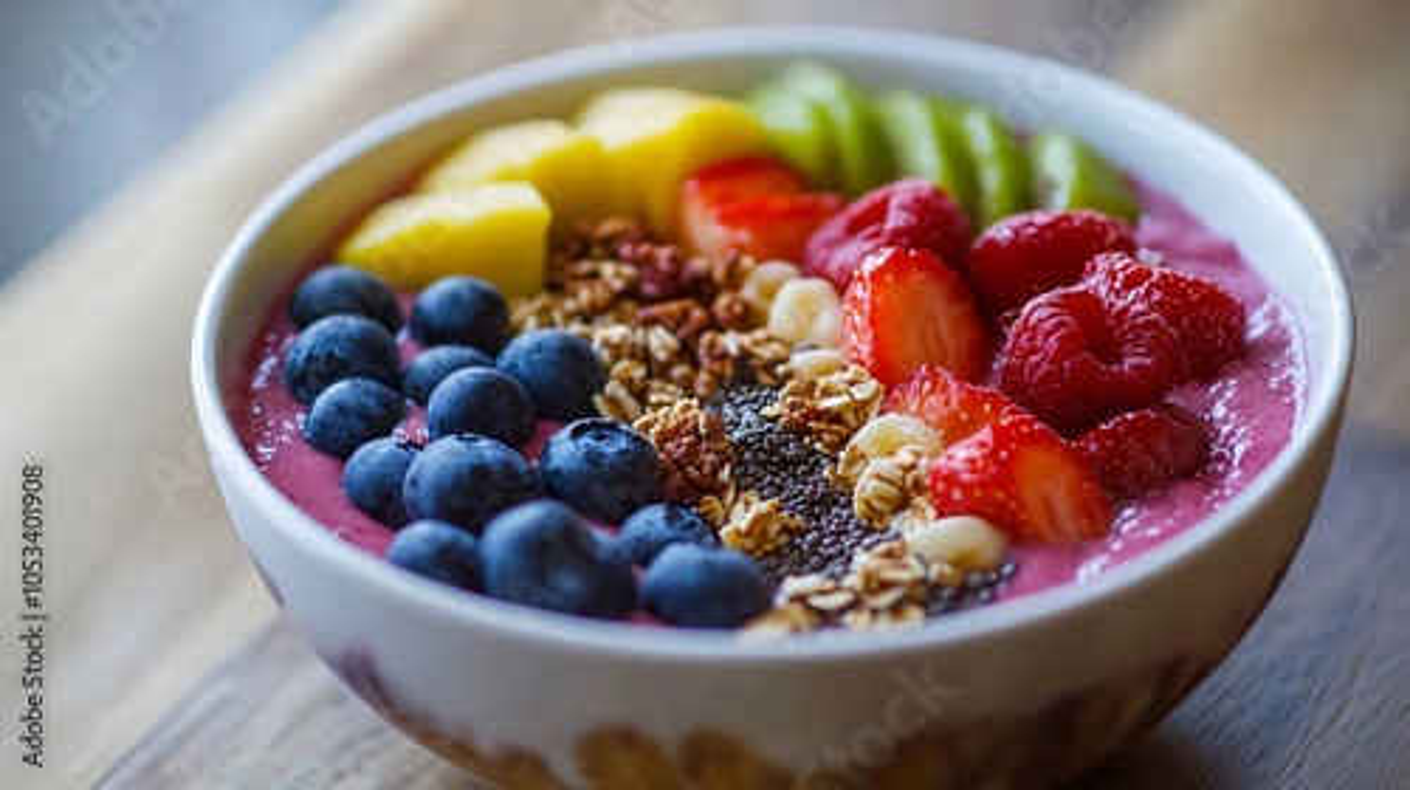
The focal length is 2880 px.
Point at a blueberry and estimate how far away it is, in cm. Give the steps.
Location: (556, 562)
Endpoints: (483, 537), (635, 593)
Size in the image = sqrt((635 - 483)^2 + (593 - 537)^2) = 162 px
Real size: about 1.8 cm
Depth = focal length * real size / size in the image = 2880 * 1.8 / 162 = 32.0 cm
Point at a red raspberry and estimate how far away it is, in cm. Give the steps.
Location: (1087, 359)
Endpoints: (999, 365), (1182, 351)
Size in the image = sqrt((1182 - 999)^2 + (365 - 351)^2) = 184 px
Real size: about 2.3 cm
Depth = focal length * real size / size in the image = 2880 * 2.3 / 184 = 36.0 cm
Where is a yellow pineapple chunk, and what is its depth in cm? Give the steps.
Location: (458, 238)
Endpoints: (339, 246), (545, 232)
Size in the image = sqrt((545 - 339)^2 + (246 - 232)^2) = 206 px
Real size: about 2.8 cm
Depth = focal length * real size / size in the image = 2880 * 2.8 / 206 = 39.1 cm
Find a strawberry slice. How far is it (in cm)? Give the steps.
Location: (1022, 483)
Endpoints: (934, 461), (1109, 509)
Size in the image = sqrt((1109 - 934)^2 + (509 - 461)^2) = 181 px
Real size: about 2.1 cm
Depth = focal length * real size / size in the image = 2880 * 2.1 / 181 = 33.4 cm
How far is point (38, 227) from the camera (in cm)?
53.1
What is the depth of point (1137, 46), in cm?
50.0
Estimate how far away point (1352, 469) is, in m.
0.408
